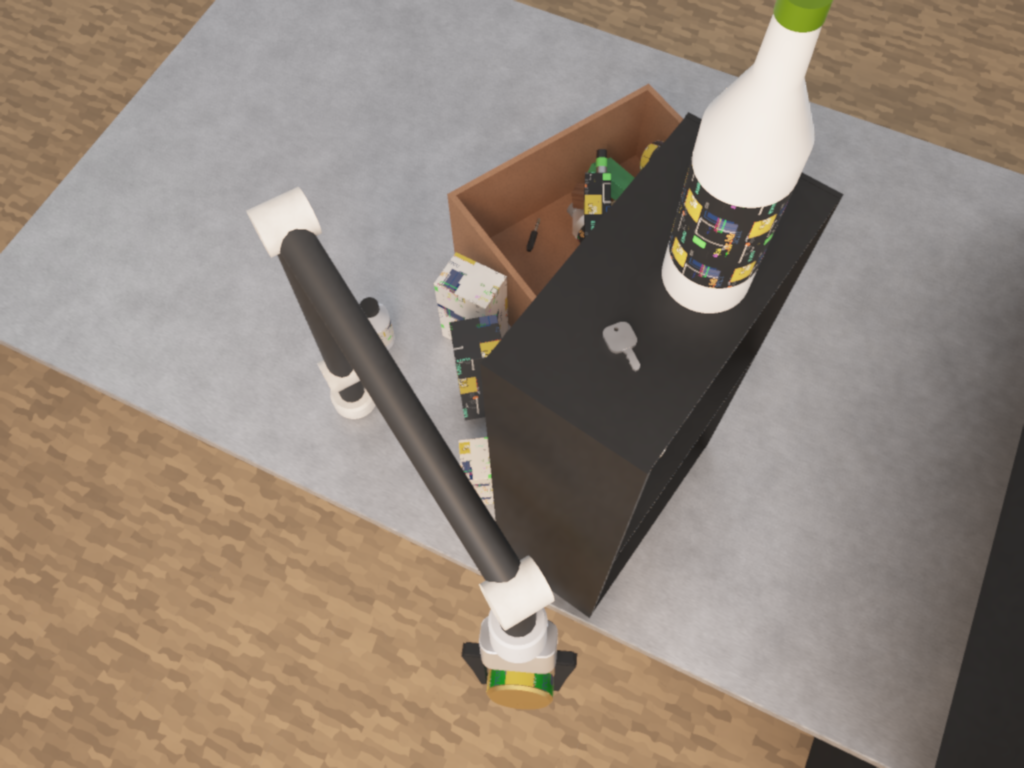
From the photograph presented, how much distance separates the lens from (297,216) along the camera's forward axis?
0.889 m

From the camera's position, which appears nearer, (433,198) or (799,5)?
(799,5)

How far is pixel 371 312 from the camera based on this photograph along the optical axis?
1.362 metres

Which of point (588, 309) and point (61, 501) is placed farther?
point (61, 501)

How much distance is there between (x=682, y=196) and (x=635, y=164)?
3.222 ft

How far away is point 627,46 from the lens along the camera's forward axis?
1736 millimetres

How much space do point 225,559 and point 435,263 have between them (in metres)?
0.878

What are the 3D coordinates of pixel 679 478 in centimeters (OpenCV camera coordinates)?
(25.8, 14.6, 135.6)

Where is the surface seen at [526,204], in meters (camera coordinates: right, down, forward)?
(0.025, -0.312, 1.530)

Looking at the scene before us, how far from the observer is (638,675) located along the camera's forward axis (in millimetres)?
1828

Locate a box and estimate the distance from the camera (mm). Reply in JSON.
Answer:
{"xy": [470, 293], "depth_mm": 1310}

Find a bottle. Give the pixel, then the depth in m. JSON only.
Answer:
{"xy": [745, 166], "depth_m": 0.579}

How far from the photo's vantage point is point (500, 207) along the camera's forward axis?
1.488m

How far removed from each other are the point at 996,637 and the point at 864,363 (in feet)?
1.522

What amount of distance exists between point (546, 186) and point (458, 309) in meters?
0.319

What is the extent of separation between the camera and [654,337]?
0.740m

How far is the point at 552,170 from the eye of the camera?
58.76 inches

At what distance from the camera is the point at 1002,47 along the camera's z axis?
2.540 metres

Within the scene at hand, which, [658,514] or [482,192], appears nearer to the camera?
[658,514]
